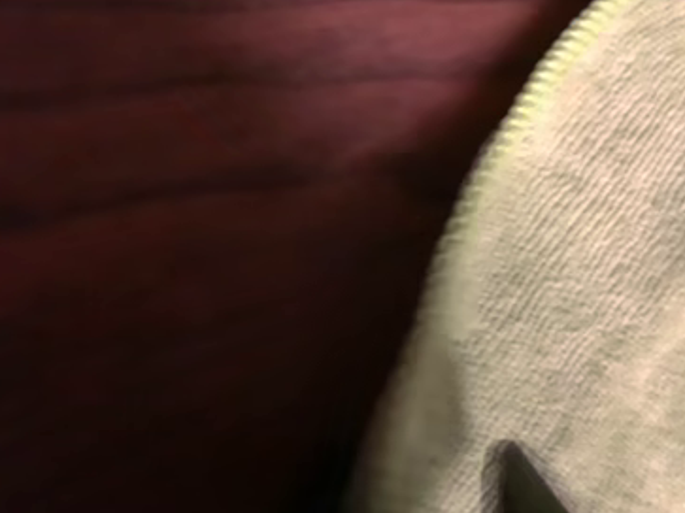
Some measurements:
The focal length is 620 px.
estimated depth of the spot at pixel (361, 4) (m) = 0.100
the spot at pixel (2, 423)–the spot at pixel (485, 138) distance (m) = 0.084
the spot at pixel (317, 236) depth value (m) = 0.098
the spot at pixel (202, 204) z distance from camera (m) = 0.092
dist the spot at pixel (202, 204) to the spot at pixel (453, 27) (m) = 0.053
